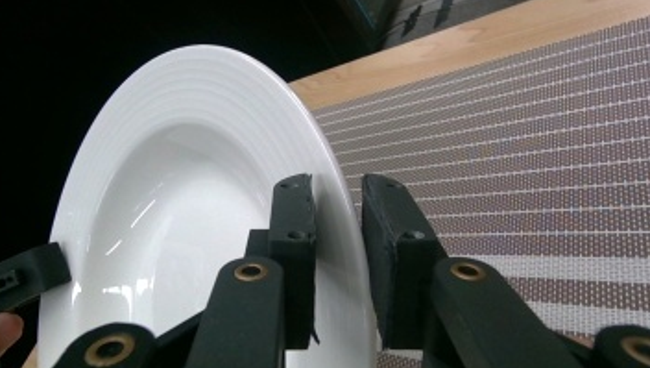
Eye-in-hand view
The distance separating the surface at <211, 17> and the surface at <575, 6> is roughly 124.5cm.
The estimated distance from the surface at <401, 169> to the surface at <261, 283> is 22.7cm.
Of the surface at <211, 17> and the surface at <575, 6>, the one farther from the camera is the surface at <211, 17>.
From the camera's viewpoint, the farther of the surface at <401, 169> and the surface at <130, 117> is the surface at <401, 169>.
